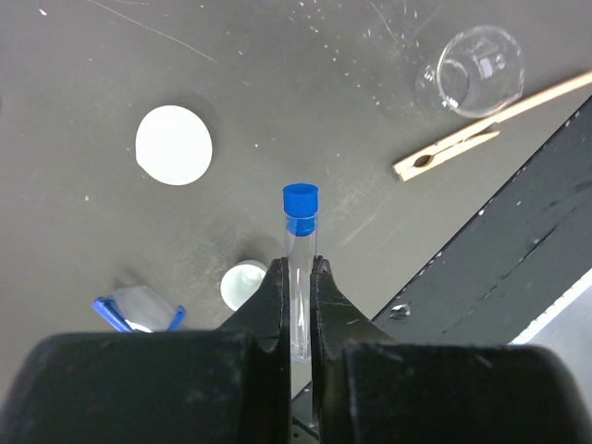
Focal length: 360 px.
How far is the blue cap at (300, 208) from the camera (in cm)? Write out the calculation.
True span ≈ 1.9 cm
Edges: (300, 183), (300, 236)
Apparent span = 236 - 183 = 53 px
Depth = focal length · true span / apparent span = 360 · 1.9 / 53 = 12.9 cm
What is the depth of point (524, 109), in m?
0.297
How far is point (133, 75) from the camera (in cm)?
31.4
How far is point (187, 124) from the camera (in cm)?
30.0
